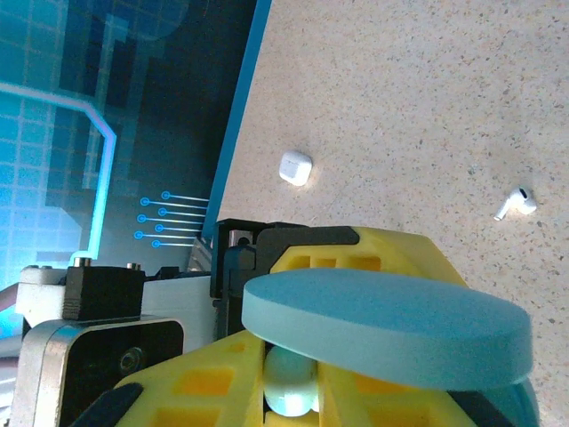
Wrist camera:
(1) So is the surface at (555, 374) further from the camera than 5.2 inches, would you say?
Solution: yes
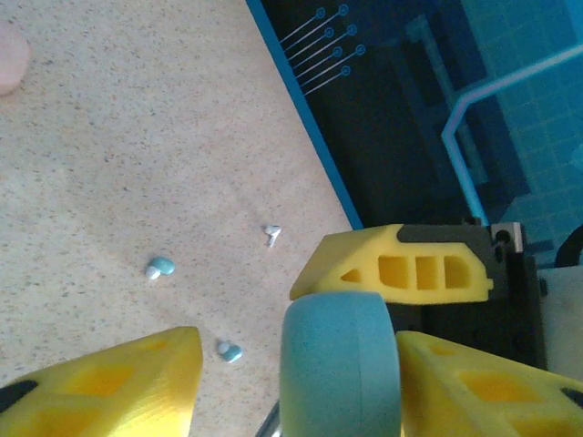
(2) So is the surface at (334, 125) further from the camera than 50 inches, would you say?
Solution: no
